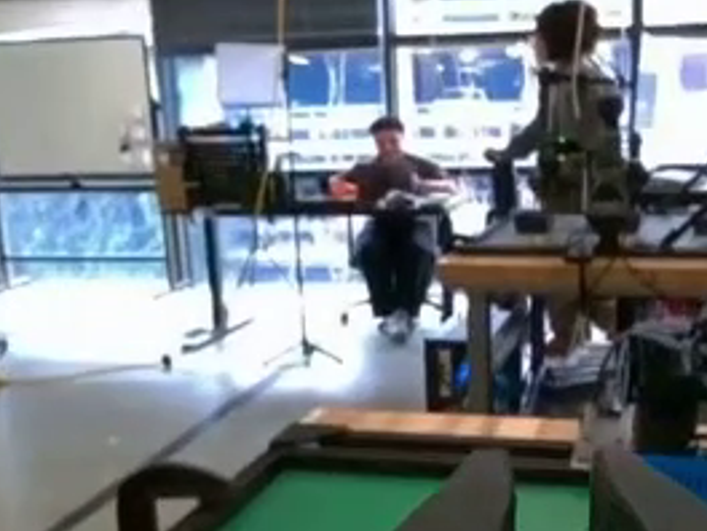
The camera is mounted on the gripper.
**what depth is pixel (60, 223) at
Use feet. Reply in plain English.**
About 16.2 feet.

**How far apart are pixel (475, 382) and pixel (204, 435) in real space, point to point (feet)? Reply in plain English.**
Around 4.9 feet, point to point.

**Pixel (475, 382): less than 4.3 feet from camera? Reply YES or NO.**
NO.

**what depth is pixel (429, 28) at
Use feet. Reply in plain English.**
About 14.5 feet.

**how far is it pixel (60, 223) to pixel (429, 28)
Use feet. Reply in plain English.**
roughly 7.4 feet

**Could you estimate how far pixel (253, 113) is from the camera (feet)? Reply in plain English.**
The camera is 14.6 feet from pixel (253, 113).

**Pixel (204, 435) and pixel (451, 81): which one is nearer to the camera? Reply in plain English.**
Pixel (204, 435) is in front.

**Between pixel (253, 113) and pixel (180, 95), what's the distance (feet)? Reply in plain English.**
They're about 1.7 feet apart.

